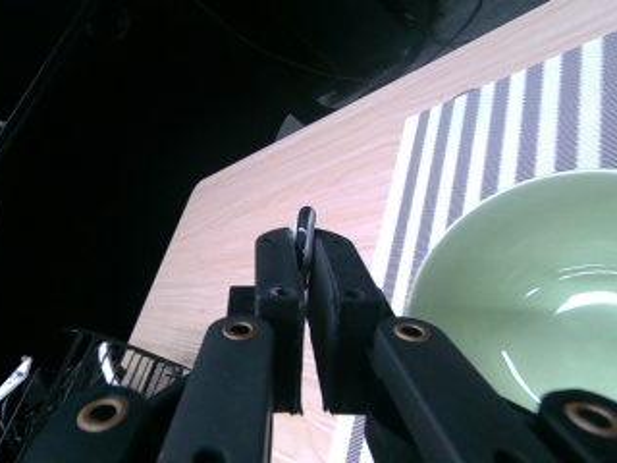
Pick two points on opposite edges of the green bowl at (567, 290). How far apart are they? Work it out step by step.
Real span ~ 10.7 cm
Opposite edges: (536, 180), (536, 404)
Span in pixels = 404 - 180 = 224 px
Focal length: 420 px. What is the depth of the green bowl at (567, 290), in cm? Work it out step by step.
Distance from the camera = focal length * real span / span in pixels = 420 * 10.7 / 224 = 20.1 cm
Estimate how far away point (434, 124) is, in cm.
36.2
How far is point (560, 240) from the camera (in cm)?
19.7
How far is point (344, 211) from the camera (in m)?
0.407
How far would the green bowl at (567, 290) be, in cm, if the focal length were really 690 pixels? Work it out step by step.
Distance from the camera = focal length * real span / span in pixels = 690 * 10.7 / 224 = 33.0 cm
